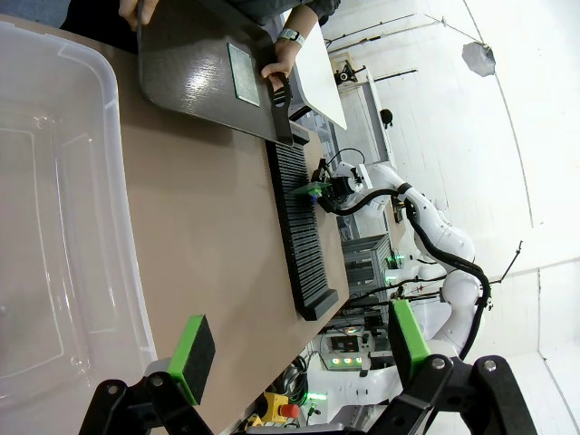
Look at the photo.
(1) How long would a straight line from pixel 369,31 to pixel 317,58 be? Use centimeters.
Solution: roughly 286.0 cm
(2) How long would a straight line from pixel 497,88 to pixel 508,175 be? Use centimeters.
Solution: roughly 104.3 cm
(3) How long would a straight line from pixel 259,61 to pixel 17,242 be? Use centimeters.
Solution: roughly 60.1 cm
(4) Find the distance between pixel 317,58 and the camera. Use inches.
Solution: roughly 56.3 in
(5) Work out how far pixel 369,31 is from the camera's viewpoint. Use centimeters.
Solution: roughly 360.1 cm
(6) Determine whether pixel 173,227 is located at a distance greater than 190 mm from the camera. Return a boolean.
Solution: true
